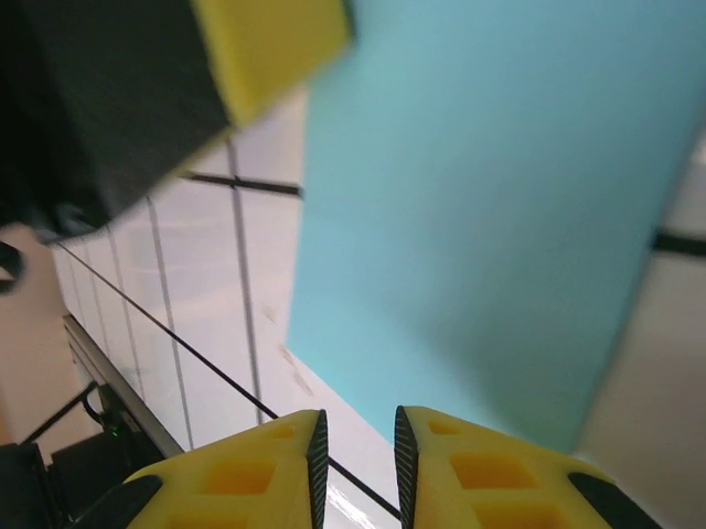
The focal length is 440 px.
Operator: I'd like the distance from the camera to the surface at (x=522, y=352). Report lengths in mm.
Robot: I'd say 94 mm.
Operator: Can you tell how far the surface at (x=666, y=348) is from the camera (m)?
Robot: 0.073 m or so.
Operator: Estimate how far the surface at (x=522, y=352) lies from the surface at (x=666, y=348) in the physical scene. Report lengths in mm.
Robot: Somewhere around 27 mm.
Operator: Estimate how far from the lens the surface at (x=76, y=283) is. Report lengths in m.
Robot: 0.483 m.
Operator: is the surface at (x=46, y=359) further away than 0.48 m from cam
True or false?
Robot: true
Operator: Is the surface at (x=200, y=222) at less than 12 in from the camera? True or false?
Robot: true
